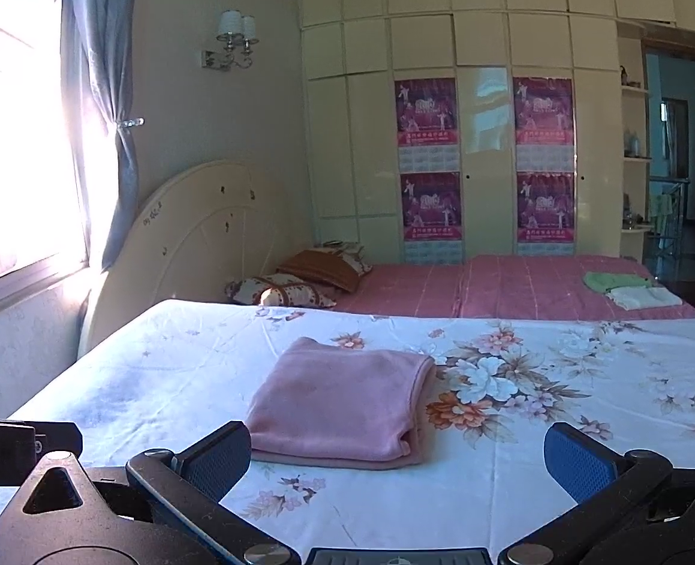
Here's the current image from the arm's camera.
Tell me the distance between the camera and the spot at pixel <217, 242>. Roughly 1.86 metres
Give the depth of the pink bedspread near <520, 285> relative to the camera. Roughly 1.86 metres
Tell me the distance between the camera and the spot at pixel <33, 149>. Roughly 1.06 metres
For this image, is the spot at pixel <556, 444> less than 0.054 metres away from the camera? No
